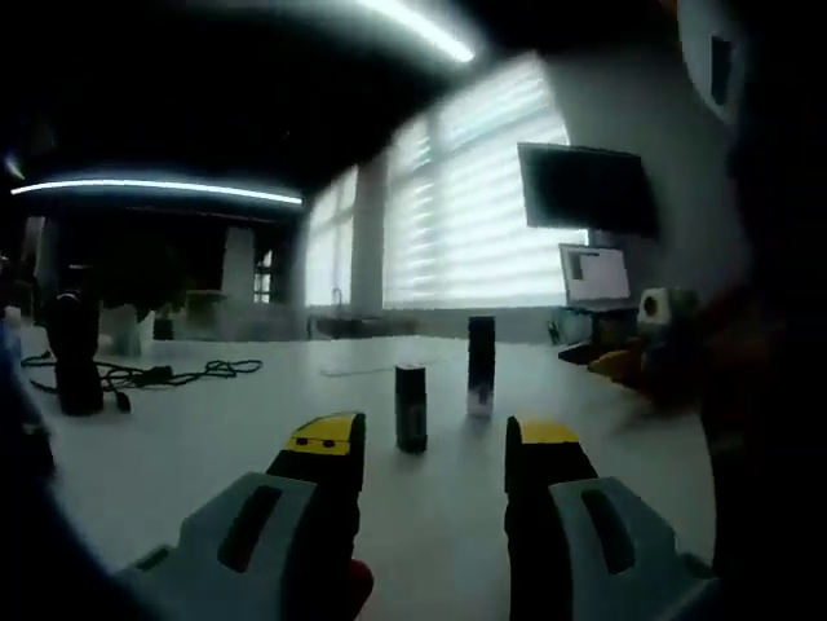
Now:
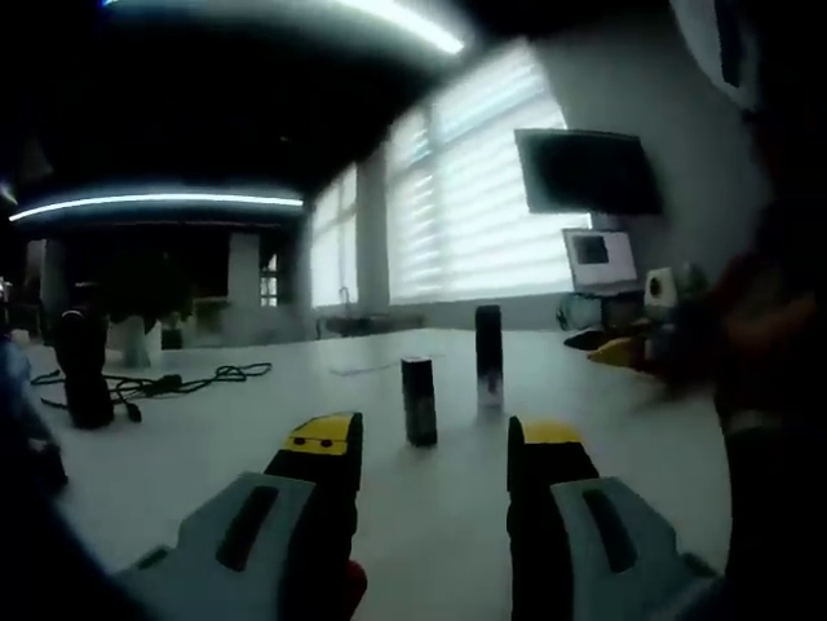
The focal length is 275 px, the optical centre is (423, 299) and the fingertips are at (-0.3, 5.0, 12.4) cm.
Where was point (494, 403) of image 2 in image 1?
[483, 413]
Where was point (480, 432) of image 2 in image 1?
[469, 441]
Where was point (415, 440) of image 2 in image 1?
[405, 446]
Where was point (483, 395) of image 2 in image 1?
[474, 405]
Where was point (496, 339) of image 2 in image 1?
[490, 350]
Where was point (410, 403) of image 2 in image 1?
[401, 409]
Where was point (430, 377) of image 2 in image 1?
[423, 384]
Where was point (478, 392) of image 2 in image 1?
[469, 402]
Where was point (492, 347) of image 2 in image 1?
[485, 358]
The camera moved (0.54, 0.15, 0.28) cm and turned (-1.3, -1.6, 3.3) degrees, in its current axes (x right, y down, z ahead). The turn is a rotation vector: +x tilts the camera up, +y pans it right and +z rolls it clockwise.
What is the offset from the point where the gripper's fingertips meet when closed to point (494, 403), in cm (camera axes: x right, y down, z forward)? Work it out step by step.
In image 1: (483, 413)
Lens distortion: small
Without the rotation = (483, 413) rotated by (1.3, 1.6, -3.3) degrees = (497, 403)
Parallax in x = 497 - 494 = 3 px, too small to triangulate
Depth by eye ≈ 30.0 cm
Right of the camera ≈ 8.4 cm
Down from the camera ≈ 12.2 cm
Offset = (right, down, depth) - fingertips = (8.4, 12.2, 30.0) - (-0.3, 5.0, 12.4) = (8.7, 7.2, 17.6) cm
Is that point where the fingertips would close? no
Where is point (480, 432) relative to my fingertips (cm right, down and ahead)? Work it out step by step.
In image 1: (469, 441)
Lens distortion: too large to triangulate
Depth by eye ≈ 24.5 cm
Right of the camera ≈ 5.6 cm
Down from the camera ≈ 13.2 cm
Offset = (right, down, depth) - fingertips = (5.6, 13.2, 24.5) - (-0.3, 5.0, 12.4) = (5.9, 8.2, 12.1) cm
Is that point where the fingertips would close? no
